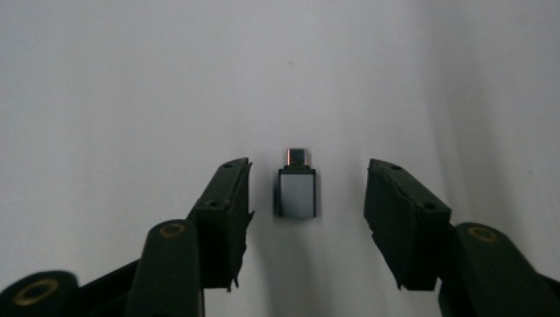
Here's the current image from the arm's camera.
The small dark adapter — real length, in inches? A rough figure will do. 1
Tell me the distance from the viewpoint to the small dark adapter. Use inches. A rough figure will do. 4
